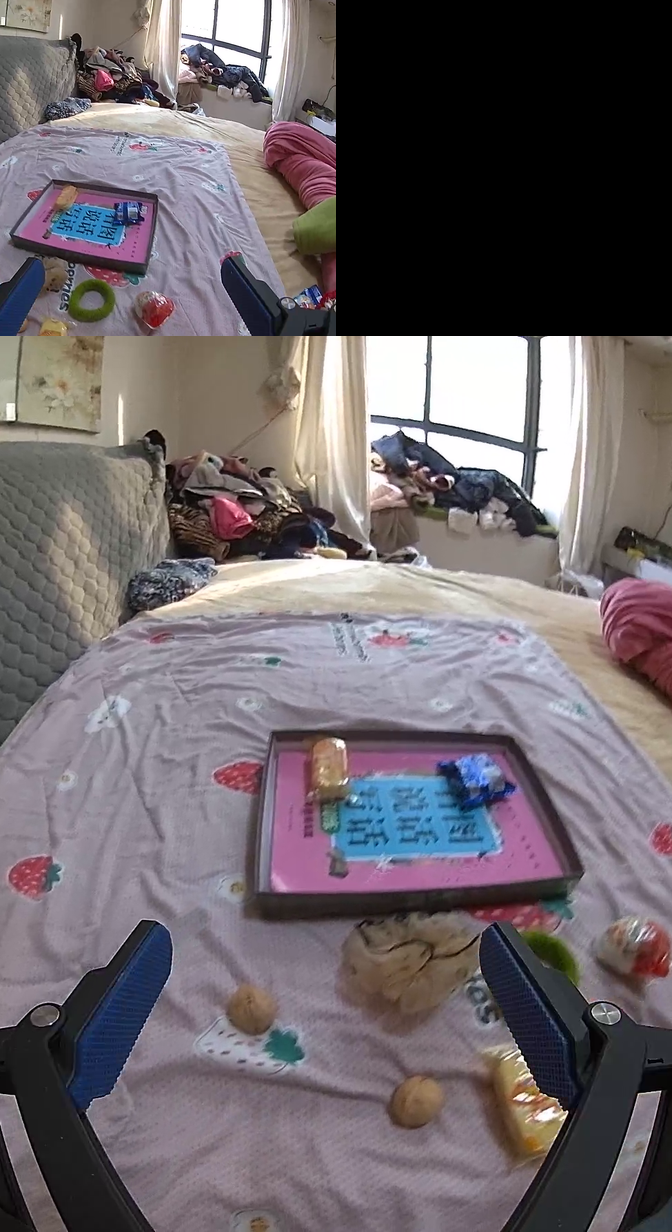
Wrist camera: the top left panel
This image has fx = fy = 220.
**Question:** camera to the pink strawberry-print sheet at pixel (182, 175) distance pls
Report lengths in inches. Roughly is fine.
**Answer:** about 28 in

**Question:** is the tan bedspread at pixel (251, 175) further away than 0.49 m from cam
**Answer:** yes

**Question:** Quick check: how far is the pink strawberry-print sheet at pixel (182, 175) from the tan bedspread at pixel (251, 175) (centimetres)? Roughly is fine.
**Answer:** about 32 cm

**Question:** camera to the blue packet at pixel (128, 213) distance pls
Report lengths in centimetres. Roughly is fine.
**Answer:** about 48 cm

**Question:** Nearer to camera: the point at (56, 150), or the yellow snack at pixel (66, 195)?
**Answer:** the yellow snack at pixel (66, 195)

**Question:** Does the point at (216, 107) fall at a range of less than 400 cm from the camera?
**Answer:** yes

